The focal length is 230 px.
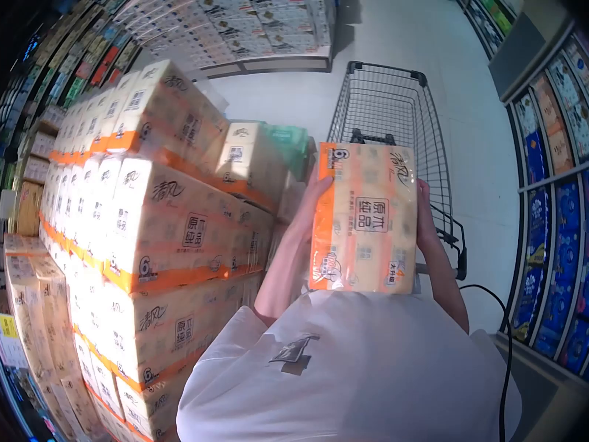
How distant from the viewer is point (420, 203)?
408mm

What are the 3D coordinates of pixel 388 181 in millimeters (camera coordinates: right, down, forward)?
(176, -75, 396)

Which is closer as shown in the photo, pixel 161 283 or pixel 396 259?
pixel 161 283

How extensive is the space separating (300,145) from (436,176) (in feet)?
1.81

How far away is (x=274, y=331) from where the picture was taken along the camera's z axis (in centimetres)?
35.6

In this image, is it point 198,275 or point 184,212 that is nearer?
point 184,212

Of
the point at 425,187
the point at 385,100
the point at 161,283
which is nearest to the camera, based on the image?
the point at 161,283

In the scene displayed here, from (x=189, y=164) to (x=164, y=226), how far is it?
0.20 meters

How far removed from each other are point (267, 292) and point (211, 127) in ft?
1.34

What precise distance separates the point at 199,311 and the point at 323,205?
1.136ft

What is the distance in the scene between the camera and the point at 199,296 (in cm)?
44.1

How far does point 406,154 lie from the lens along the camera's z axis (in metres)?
0.40

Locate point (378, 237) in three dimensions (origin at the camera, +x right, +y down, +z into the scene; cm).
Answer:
(15.2, 2.9, 39.2)

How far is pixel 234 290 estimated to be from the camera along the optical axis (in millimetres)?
584

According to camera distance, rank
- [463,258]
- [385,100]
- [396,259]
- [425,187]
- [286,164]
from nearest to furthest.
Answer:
[396,259]
[425,187]
[463,258]
[286,164]
[385,100]

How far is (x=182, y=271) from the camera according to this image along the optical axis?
14.85 inches

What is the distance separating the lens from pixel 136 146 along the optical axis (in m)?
0.30

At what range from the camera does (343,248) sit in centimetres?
40.4

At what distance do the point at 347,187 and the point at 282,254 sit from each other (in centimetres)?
18.2

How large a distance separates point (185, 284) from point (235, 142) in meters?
0.37

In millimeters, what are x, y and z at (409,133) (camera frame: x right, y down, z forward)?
(596, -452, 995)

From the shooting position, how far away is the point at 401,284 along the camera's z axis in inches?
14.70

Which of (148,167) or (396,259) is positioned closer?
(148,167)
